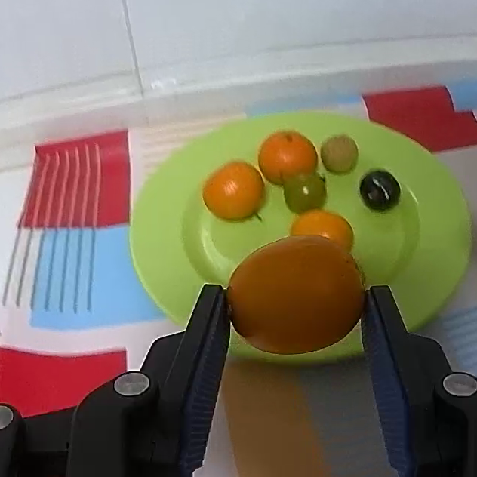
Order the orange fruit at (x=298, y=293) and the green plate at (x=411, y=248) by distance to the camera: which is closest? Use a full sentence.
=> Between the orange fruit at (x=298, y=293) and the green plate at (x=411, y=248), the lens is nearest to the orange fruit.
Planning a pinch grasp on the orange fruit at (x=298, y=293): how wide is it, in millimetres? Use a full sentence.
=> The span of the orange fruit at (x=298, y=293) from edge to edge is 32mm.
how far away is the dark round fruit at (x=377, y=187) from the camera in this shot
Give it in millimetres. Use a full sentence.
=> The dark round fruit at (x=377, y=187) lies at roughly 296mm from the camera.
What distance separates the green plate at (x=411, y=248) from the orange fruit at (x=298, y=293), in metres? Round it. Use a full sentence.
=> The vector from the green plate at (x=411, y=248) to the orange fruit at (x=298, y=293) has a length of 0.19m.
